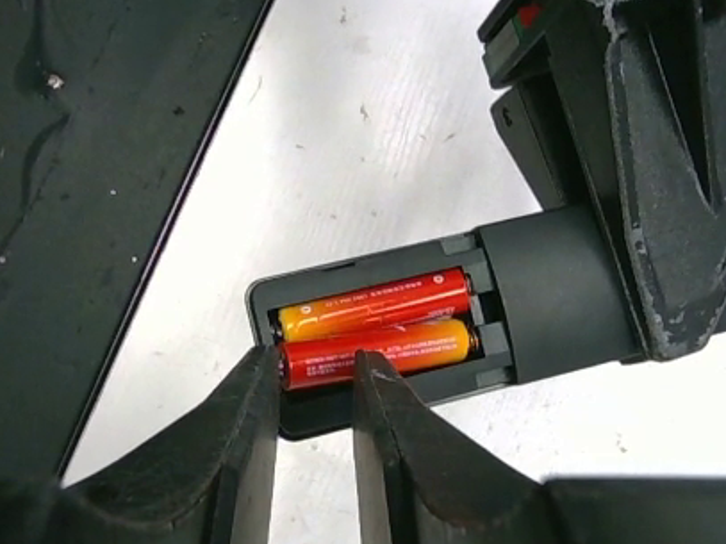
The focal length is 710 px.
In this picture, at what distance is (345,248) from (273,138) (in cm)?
6.8

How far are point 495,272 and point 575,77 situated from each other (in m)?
0.05

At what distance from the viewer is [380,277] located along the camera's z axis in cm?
16.2

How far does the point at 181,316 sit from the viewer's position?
34.4 centimetres

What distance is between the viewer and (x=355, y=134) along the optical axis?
0.37 m

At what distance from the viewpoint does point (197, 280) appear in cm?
34.7

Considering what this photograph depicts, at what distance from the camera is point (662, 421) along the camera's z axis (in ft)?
1.29

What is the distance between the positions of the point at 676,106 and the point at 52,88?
0.29m

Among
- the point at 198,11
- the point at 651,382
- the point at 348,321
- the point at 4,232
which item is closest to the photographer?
the point at 348,321

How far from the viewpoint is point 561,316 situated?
162 millimetres

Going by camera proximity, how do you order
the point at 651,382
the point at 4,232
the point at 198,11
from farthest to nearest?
the point at 651,382, the point at 198,11, the point at 4,232

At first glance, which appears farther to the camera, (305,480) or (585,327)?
(305,480)

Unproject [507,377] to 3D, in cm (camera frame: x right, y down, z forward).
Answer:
(3.4, 2.5, 16.6)

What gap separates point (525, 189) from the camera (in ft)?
1.27

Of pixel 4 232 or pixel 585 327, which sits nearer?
pixel 585 327

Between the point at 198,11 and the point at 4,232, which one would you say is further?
the point at 198,11

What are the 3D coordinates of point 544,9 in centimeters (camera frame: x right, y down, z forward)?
(4.1, -6.0, 16.2)

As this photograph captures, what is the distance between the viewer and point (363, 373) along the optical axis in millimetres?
128

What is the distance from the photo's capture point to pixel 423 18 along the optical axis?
0.38m

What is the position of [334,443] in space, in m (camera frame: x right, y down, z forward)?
(-0.015, 0.087, 0.354)

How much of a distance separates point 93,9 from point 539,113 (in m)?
0.26

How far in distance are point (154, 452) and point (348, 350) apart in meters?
0.07

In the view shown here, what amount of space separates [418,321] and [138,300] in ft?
0.71
